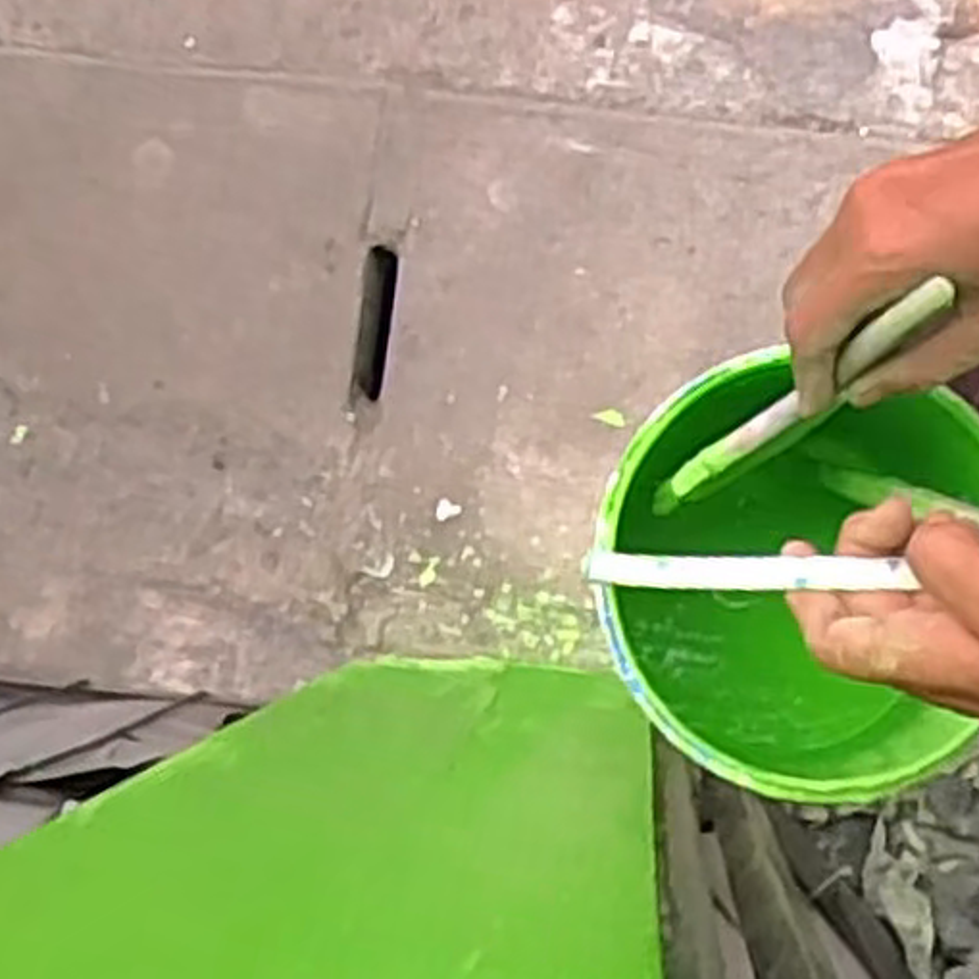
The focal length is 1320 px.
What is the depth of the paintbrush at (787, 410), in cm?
49.6
